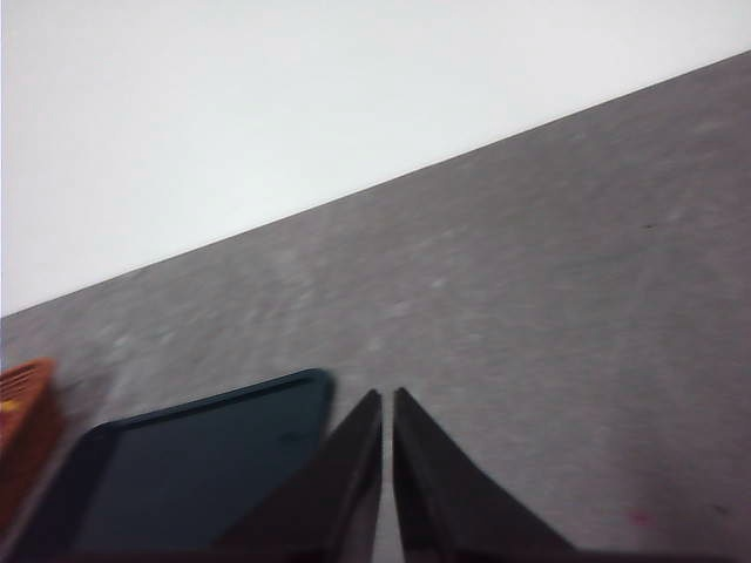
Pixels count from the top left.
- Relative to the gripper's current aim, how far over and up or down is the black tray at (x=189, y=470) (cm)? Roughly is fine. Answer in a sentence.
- Move the gripper 15 cm to the left and 22 cm down.
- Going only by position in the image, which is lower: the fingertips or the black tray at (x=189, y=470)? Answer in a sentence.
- In the image, the black tray at (x=189, y=470) appears lower than the fingertips.
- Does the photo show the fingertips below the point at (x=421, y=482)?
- No.
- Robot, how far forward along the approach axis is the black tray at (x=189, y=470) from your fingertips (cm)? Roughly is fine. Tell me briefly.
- That'd be 23 cm.
